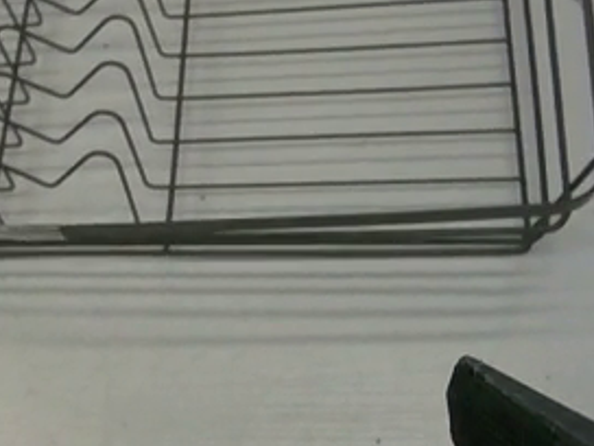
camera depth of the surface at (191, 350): 0.466 meters
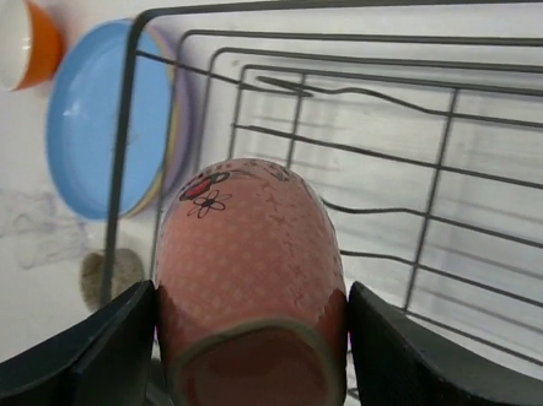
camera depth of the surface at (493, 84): 0.284 meters
